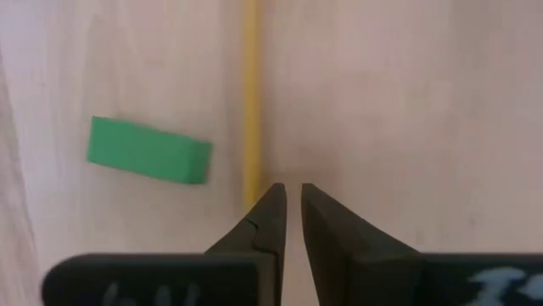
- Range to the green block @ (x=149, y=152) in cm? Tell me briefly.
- Approximately 11.4 cm.
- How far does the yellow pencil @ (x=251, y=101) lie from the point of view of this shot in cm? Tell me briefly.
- Approximately 11.6 cm.
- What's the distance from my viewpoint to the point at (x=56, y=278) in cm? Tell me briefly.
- I'd say 3.5 cm.
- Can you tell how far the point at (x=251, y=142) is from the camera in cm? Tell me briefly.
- 11.8 cm.
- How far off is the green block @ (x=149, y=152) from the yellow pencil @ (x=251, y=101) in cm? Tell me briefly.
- That's roughly 4.7 cm.
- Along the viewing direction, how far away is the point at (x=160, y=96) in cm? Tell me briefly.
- It's roughly 11.7 cm from the lens.
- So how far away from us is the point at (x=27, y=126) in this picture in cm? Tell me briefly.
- Maybe 12.0 cm.
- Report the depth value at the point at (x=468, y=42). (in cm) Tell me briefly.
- It's roughly 11.1 cm from the lens.
